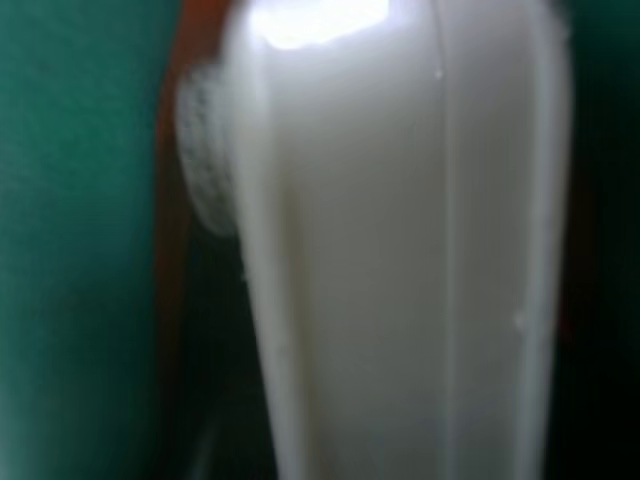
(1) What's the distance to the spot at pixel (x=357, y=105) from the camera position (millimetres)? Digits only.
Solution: 63
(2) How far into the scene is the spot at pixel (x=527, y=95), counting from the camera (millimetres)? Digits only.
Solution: 70
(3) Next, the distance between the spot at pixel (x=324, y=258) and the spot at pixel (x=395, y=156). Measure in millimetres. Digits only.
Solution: 20
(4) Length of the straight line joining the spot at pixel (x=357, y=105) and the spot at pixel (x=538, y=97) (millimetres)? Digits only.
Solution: 33
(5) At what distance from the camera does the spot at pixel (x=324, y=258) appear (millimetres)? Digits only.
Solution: 61
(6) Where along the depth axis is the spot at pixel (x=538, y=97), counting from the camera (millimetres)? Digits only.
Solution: 68
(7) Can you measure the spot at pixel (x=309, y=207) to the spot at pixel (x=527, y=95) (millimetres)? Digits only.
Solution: 45
